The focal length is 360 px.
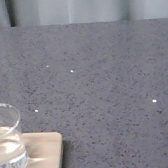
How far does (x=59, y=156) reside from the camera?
369mm

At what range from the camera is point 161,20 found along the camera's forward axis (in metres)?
0.656

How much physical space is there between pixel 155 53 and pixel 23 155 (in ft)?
0.986

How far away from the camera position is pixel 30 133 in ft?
1.316

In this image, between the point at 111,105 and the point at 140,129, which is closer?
the point at 140,129

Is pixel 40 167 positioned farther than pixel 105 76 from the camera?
No

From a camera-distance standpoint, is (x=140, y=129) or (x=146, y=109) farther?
(x=146, y=109)

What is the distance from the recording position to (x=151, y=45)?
0.586 metres

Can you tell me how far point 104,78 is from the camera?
1.697 feet

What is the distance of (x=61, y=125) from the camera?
0.437 meters

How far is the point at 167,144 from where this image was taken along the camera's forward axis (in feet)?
1.305

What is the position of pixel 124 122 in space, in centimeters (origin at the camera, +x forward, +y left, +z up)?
(43.4, -4.9, -4.7)

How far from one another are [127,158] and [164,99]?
0.384 ft

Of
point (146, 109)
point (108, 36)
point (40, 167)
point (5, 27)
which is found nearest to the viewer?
point (40, 167)

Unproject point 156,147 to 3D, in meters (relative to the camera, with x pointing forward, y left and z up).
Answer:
(0.396, -0.080, -0.070)

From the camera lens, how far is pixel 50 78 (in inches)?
20.80

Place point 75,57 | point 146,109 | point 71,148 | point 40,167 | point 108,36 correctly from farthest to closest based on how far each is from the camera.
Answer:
point 108,36
point 75,57
point 146,109
point 71,148
point 40,167

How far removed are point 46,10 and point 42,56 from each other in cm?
14.5

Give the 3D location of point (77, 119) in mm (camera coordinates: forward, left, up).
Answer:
(445, 8, -44)

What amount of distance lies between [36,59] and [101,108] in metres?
0.170

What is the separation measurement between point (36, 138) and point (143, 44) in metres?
0.275

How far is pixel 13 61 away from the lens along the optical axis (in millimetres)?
577

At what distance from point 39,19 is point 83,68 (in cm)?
21.0
